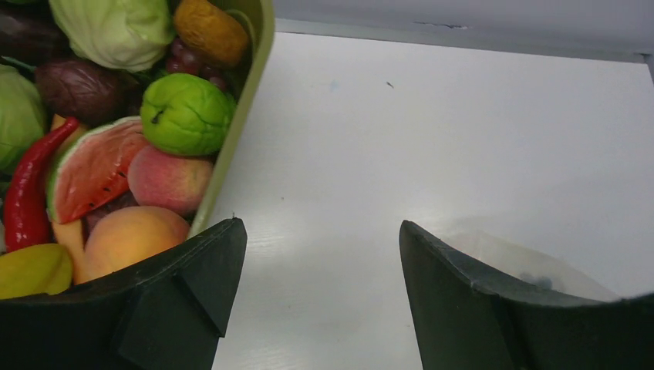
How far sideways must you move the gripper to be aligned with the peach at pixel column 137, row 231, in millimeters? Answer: Left by 134 millimeters
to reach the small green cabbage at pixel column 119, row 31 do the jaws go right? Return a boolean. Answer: False
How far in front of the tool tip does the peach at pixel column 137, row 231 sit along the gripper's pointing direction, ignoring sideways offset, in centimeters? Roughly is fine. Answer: 4 centimeters
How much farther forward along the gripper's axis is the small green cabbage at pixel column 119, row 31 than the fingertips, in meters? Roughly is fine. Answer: 0.18 meters
